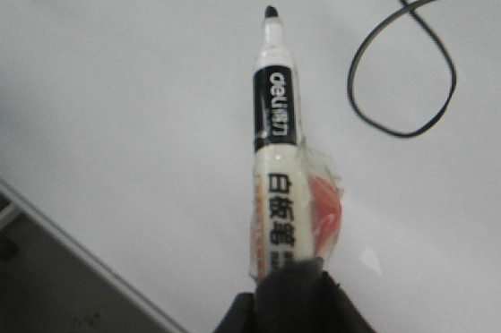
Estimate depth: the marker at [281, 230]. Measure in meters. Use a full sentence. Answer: The camera sees the marker at [281, 230] at a depth of 0.118 meters.
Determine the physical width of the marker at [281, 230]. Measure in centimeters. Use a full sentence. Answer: The width across the marker at [281, 230] works out to 1.5 centimeters.
